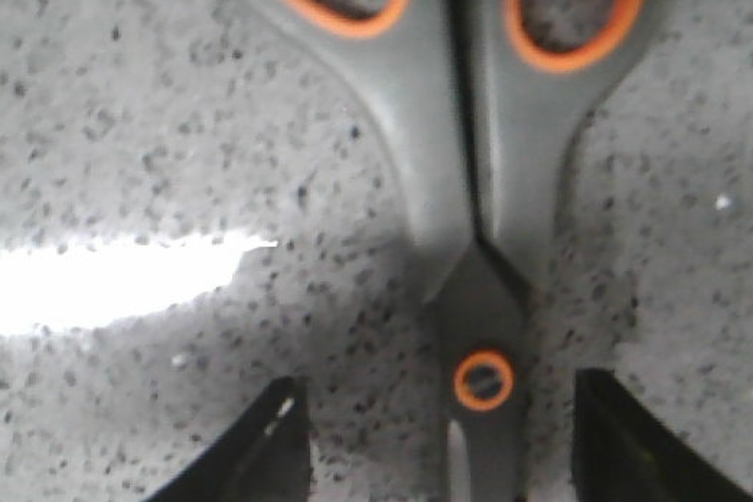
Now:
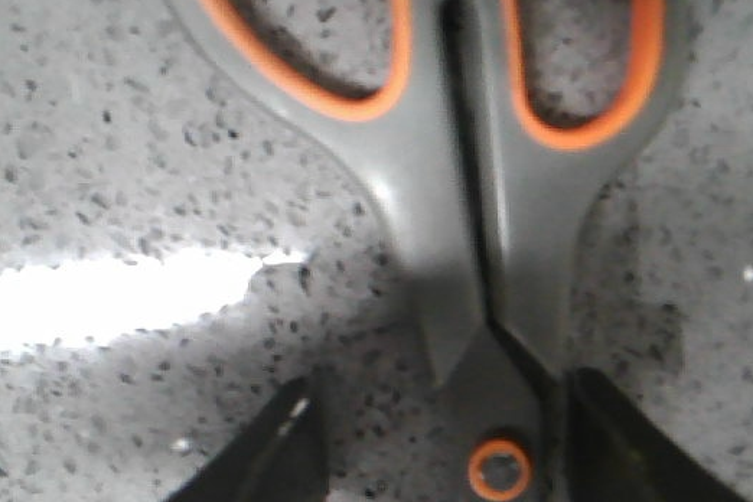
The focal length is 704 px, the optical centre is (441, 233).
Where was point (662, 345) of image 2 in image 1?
[641, 267]
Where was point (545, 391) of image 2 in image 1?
[531, 305]
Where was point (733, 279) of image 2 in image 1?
[708, 205]
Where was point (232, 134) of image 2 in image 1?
[237, 55]
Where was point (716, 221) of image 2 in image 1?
[693, 150]
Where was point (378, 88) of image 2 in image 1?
[379, 10]
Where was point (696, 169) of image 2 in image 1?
[674, 102]
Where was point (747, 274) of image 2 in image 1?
[721, 201]
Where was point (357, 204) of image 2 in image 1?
[354, 128]
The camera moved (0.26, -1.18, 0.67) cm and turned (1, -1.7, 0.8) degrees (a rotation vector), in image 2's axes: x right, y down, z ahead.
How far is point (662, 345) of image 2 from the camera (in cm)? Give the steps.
Same point in image 1: (641, 267)
Lens distortion: small
With the camera's turn undone = (641, 267) rotated by (-1, 1.7, -0.8) degrees = (665, 277)
Parallax in y = 277 - 345 = -68 px
Pixels from centre = 277 - 233 = 44 px
Depth = (focal length * move down - pixels from centre * move ahead) / parallax = (704 * (-1.18) - 44 * 0.67) / (-68) = (-830.72 - 29.48) / (-68) = -860.2 / (-68) = 12.7 cm
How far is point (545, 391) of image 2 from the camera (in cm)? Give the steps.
Same point in image 1: (531, 305)
Lens distortion: small
With the camera's turn undone = (531, 305) rotated by (-1, 1.7, -0.8) degrees = (554, 316)
Parallax in y = 316 - 391 = -75 px
Pixels from centre = 316 - 233 = 83 px
Depth = (focal length * move down - pixels from centre * move ahead) / parallax = (704 * (-1.18) - 83 * 0.67) / (-75) = (-830.72 - 55.61) / (-75) = -886.33 / (-75) = 11.8 cm
